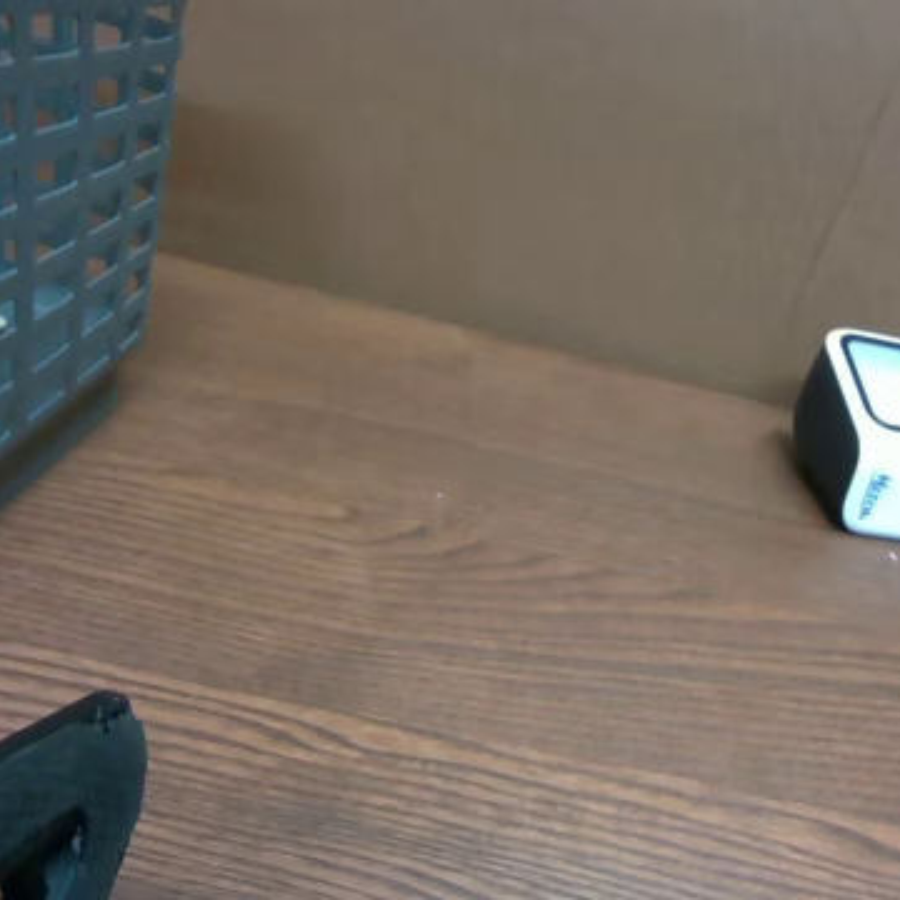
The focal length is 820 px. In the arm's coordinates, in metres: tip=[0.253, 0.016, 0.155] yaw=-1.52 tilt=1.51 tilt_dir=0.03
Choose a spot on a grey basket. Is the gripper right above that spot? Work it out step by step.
Grey basket: pixel (21, 83)
Where the gripper would land: below the picture
Offset right in the picture ≈ -0.173 m
Offset up in the picture ≈ 0.204 m
Picture right, in the arm's axes = (cos(yaw), sin(yaw)) = (cos(-1.52), sin(-1.52)) = (0.051, -0.999)
Picture up, in the arm's axes = (-sin(yaw), cos(yaw)) = (0.999, 0.051)
Move = offset right · picture right + offset up · picture up = -0.173 · (0.051, -0.999) + 0.204 · (0.999, 0.051) = (0.195, 0.183) m
Goal = tip + move = (0.253, 0.016) + (0.195, 0.183) = (0.448, 0.199) m
Distance to move = √(0.195² + 0.183²) = 0.267 m
Lined up (within 0.02 m)? 0.267 ≥ 0.02, so no
